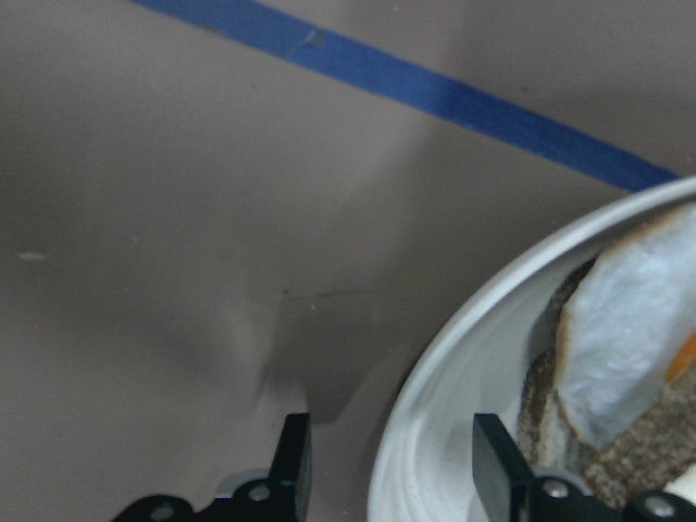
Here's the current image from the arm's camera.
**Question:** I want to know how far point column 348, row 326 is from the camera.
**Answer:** 15.3 centimeters

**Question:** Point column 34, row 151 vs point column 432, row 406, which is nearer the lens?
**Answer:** point column 34, row 151

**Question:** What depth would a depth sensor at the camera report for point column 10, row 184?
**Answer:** 12.3 centimeters

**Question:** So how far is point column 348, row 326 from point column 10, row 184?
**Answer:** 9.6 centimeters

